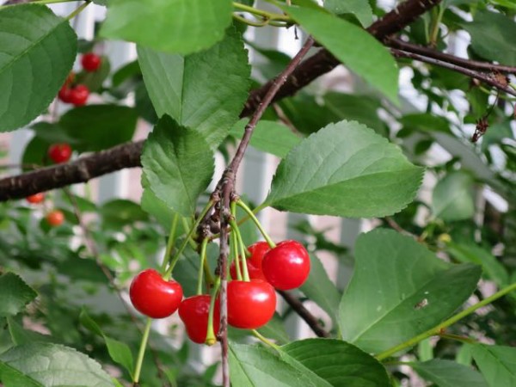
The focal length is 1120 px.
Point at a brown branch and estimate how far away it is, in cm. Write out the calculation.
Location: (304, 313)
Edge pixels: (281, 291), (326, 336)
Apparent size = sqrt((326 - 281)^2 + (336 - 291)^2) = 64 px
Real size ≈ 3.2 cm
Distance from the camera = focal length * real size / apparent size = 1120 * 3.2 / 64 = 56.0 cm
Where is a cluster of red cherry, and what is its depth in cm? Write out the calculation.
Location: (239, 291)
Edge pixels: (141, 312), (308, 269)
Apparent size = sqrt((308 - 141)^2 + (312 - 269)^2) = 172 px
Real size ≈ 6.3 cm
Distance from the camera = focal length * real size / apparent size = 1120 * 6.3 / 172 = 41.0 cm
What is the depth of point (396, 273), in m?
0.52
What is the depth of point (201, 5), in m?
0.32
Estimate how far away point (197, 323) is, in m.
0.40
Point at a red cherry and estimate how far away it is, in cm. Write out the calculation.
Location: (155, 294)
Edge pixels: (131, 283), (178, 305)
Apparent size = sqrt((178 - 131)^2 + (305 - 283)^2) = 52 px
Real size ≈ 1.9 cm
Distance from the camera = focal length * real size / apparent size = 1120 * 1.9 / 52 = 40.9 cm
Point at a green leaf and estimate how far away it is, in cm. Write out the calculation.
Location: (345, 175)
Edge pixels: (273, 180), (422, 171)
Apparent size = sqrt((422 - 273)^2 + (180 - 171)^2) = 149 px
Real size ≈ 5.6 cm
Distance from the camera = focal length * real size / apparent size = 1120 * 5.6 / 149 = 42.1 cm
